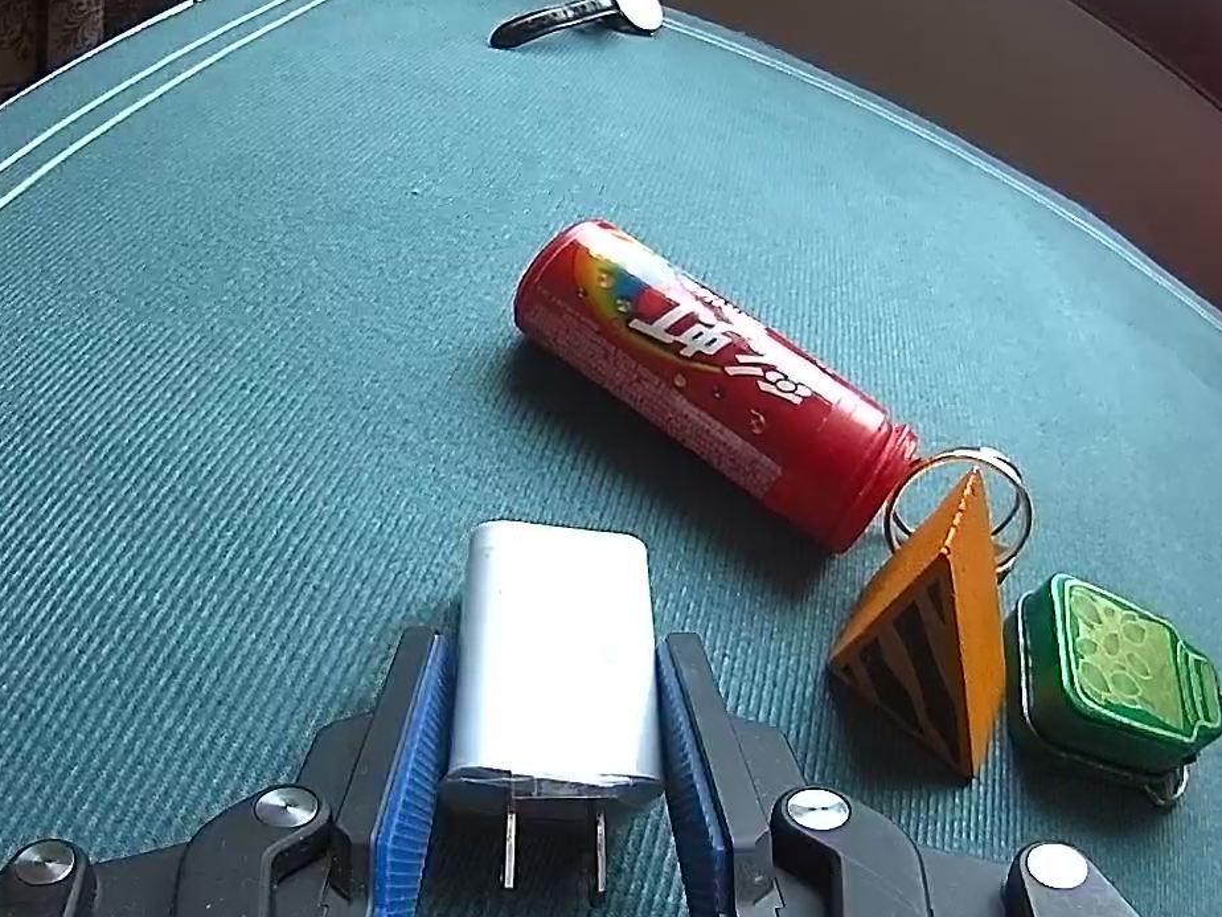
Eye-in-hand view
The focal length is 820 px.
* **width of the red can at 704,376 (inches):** 1.2
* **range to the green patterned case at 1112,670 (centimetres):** 14.3
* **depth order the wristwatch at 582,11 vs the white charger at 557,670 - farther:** wristwatch
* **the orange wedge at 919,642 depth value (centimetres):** 13.1
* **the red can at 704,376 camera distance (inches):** 6.4
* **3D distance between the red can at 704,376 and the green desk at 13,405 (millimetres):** 142
